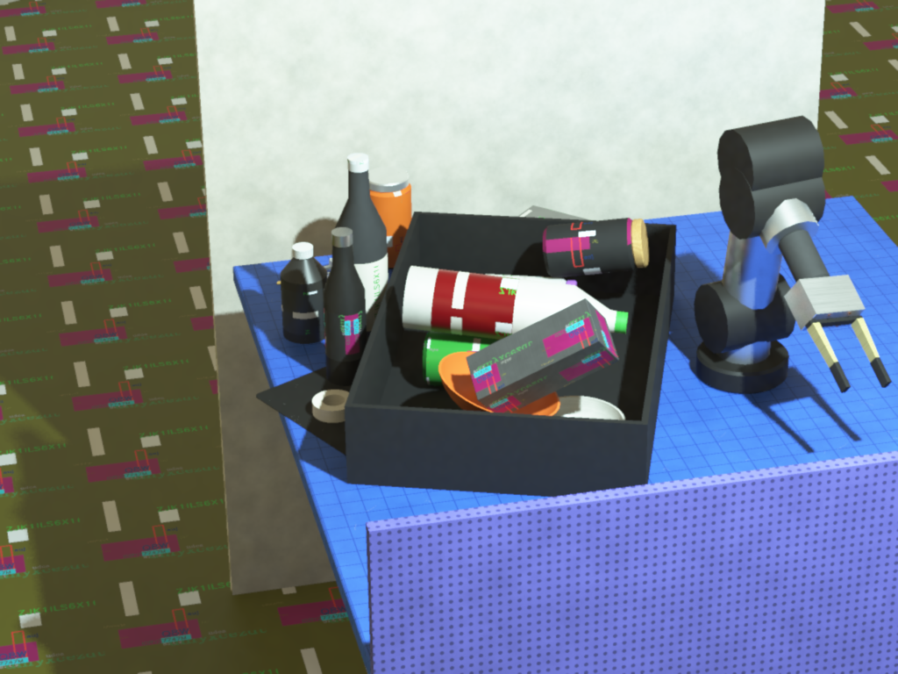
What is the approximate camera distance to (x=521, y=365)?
3.359 meters

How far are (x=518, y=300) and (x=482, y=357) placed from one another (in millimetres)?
145

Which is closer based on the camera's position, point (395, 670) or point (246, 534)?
point (395, 670)

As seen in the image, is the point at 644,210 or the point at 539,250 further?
the point at 644,210

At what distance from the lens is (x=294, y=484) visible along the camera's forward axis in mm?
4412

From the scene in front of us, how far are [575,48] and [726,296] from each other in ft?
2.494

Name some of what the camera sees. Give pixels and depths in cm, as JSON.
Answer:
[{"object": "bottle", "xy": [344, 312], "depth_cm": 355.9}, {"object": "jar", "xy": [595, 247], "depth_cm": 370.4}]

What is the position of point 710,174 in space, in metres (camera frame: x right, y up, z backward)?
(0.448, 0.278, -4.312)

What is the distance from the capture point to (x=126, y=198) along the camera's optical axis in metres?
5.955

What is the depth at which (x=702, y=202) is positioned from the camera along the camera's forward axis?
4334 millimetres

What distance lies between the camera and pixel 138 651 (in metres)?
4.342

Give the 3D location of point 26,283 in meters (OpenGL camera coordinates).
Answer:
(-0.934, 0.117, -5.573)

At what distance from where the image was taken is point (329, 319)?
140.71 inches

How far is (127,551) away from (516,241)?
1174 millimetres

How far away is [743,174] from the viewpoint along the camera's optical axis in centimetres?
339.2

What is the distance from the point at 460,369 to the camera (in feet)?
11.393

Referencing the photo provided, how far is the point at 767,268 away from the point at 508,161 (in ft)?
2.680

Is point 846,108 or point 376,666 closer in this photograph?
point 376,666
